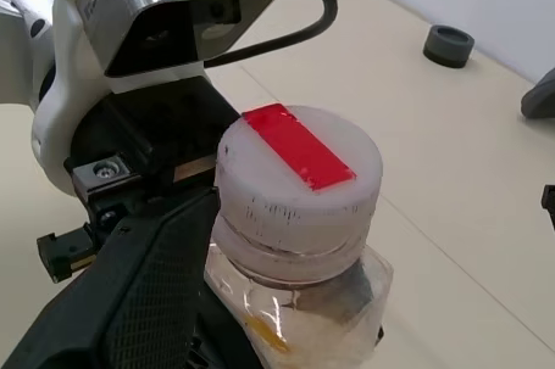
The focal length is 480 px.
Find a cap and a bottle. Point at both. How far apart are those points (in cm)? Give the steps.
Cap: at (287, 230), depth ≈ 10.7 cm
Bottle: at (293, 267), depth ≈ 11.4 cm
Difference across the image ≈ 1.0 cm
Depth difference = 11.4 - 10.7 = 0.7 cm
Straight-line distance = √(difference across the image² + depth difference²) = √(1.0² + 0.7²) = 1.2 cm
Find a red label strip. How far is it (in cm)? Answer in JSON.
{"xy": [309, 157], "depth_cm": 11.6}
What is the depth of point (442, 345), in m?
0.289
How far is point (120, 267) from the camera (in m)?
0.067
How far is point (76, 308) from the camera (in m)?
0.060
